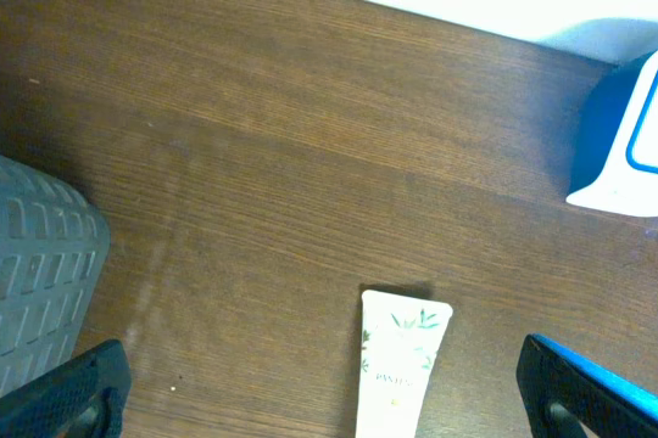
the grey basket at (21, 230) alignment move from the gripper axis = Left 168 mm, down 28 mm.
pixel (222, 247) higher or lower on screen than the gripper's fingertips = Higher.
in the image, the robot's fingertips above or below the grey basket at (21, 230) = Below.
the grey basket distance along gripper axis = 120 mm.
